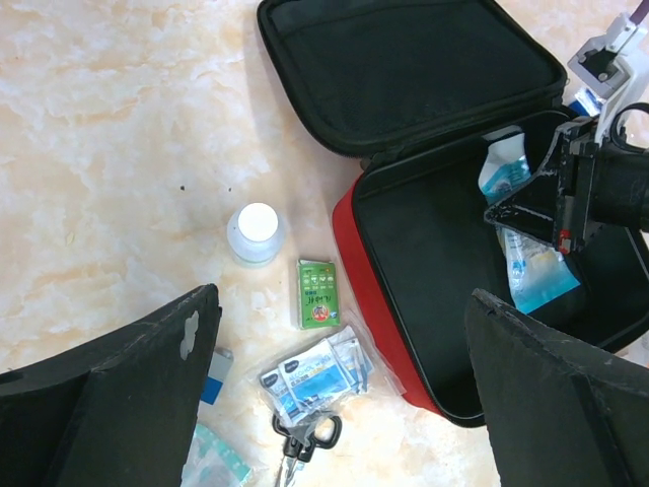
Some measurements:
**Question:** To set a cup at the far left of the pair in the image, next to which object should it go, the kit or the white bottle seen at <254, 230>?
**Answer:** the white bottle

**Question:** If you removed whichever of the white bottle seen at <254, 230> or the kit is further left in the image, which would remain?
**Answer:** the kit

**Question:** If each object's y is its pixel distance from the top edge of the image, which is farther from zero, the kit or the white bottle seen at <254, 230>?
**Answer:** the white bottle

